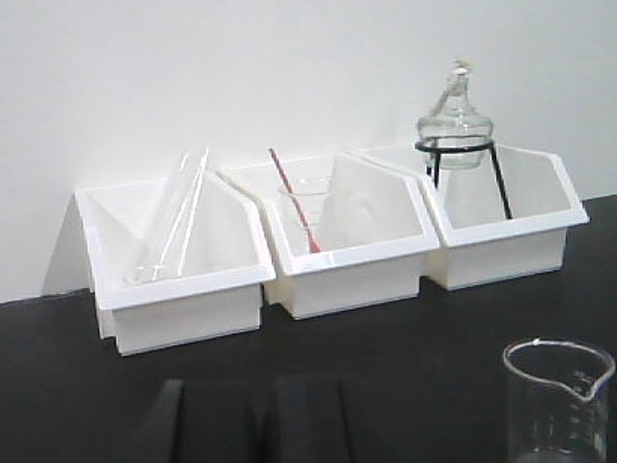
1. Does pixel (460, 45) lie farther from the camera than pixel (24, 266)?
yes
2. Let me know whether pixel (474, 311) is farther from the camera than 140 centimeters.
no
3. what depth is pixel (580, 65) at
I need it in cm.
97.4 centimeters
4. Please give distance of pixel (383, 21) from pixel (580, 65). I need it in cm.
27.8 centimeters
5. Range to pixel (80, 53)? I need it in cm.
75.7 centimeters
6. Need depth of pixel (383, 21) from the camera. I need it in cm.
86.8 centimeters
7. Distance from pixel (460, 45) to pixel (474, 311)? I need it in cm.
37.3 centimeters
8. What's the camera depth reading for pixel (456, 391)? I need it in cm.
54.5 centimeters
